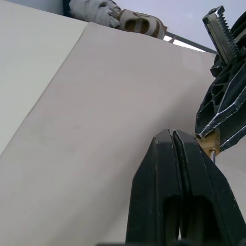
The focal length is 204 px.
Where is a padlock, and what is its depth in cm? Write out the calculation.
Pixel: (210, 141)
Endpoints: (207, 134), (216, 155)
Size in the image = √((216 − 207)² + (155 − 134)²) = 23 px
Real size ≈ 1.3 cm
Depth = focal length × real size ÷ size in the image = 204 × 1.3 ÷ 23 = 11.5 cm
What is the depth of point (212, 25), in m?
0.138
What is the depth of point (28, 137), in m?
0.259
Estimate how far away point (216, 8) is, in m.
0.136
